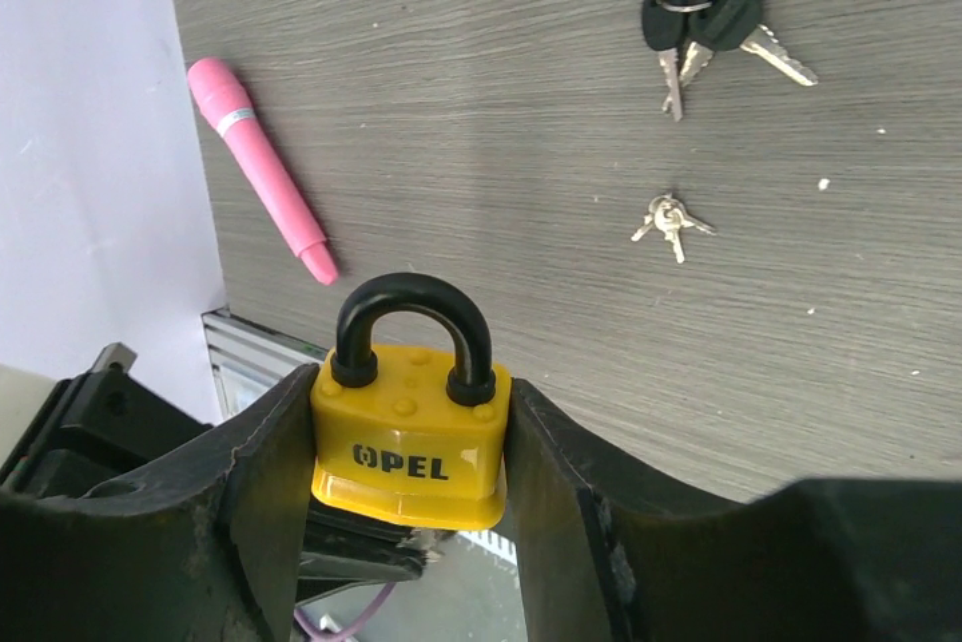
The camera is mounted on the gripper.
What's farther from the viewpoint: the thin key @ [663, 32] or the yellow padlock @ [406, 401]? The thin key is deeper.
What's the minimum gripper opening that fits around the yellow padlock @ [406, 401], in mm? I'd say 43mm.
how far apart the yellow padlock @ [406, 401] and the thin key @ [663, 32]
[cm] Looks like 26cm.
